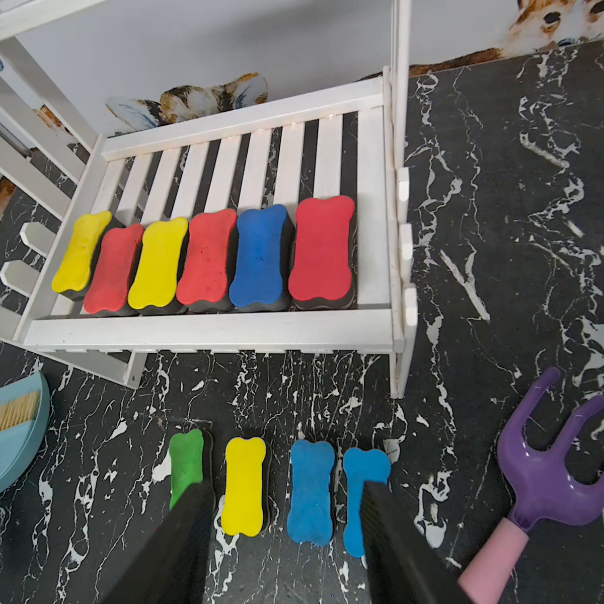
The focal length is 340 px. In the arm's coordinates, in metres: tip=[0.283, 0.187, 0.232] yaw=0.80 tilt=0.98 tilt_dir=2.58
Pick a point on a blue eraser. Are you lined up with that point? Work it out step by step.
Blue eraser: pixel (313, 456)
Going straight down, the gripper lands at: (364, 499)
Gap right in the picture ≈ -0.038 m
Gap up in the picture ≈ 0.029 m
Picture right, in the arm's axes = (cos(yaw), sin(yaw)) = (cos(0.80), sin(0.80)) = (0.697, 0.717)
Picture up, in the arm's axes = (-sin(yaw), cos(yaw)) = (-0.717, 0.697)
Move = gap right × picture right + gap up × picture up = -0.038 × (0.697, 0.717) + 0.029 × (-0.717, 0.697) = (-0.047, -0.007) m
New position = tip + move = (0.283, 0.187) + (-0.047, -0.007) = (0.236, 0.180) m
Distance to move = √((-0.047)² + (-0.007)²) = 0.048 m
Lined up (within 0.02 m)? 0.048 ≥ 0.02, so no
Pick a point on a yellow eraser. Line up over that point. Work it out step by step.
Yellow eraser: pixel (242, 514)
Going straight down, the gripper lands at: (364, 499)
Gap right in the picture ≈ -0.100 m
Gap up in the picture ≈ -0.012 m
Picture right, in the arm's axes = (cos(yaw), sin(yaw)) = (cos(0.80), sin(0.80)) = (0.697, 0.717)
Picture up, in the arm's axes = (-sin(yaw), cos(yaw)) = (-0.717, 0.697)
Move = gap right × picture right + gap up × picture up = -0.100 × (0.697, 0.717) + (-0.012) × (-0.717, 0.697) = (-0.061, -0.080) m
New position = tip + move = (0.283, 0.187) + (-0.061, -0.080) = (0.222, 0.107) m
Distance to move = √((-0.061)² + (-0.080)²) = 0.101 m
Lined up before the move (within 0.02 m)? 0.101 ≥ 0.02, so no
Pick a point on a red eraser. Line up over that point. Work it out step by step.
Red eraser: pixel (105, 298)
Going straight down, the gripper lands at: (364, 499)
Gap right in the picture ≈ -0.158 m
Gap up in the picture ≈ 0.117 m
Picture right, in the arm's axes = (cos(yaw), sin(yaw)) = (cos(0.80), sin(0.80)) = (0.697, 0.717)
Picture up, in the arm's axes = (-sin(yaw), cos(yaw)) = (-0.717, 0.697)
Move = gap right × picture right + gap up × picture up = -0.158 × (0.697, 0.717) + 0.117 × (-0.717, 0.697) = (-0.194, -0.032) m
New position = tip + move = (0.283, 0.187) + (-0.194, -0.032) = (0.089, 0.155) m
Distance to move = √((-0.194)² + (-0.032)²) = 0.197 m
Lined up before the move (within 0.02 m)? 0.197 ≥ 0.02, so no
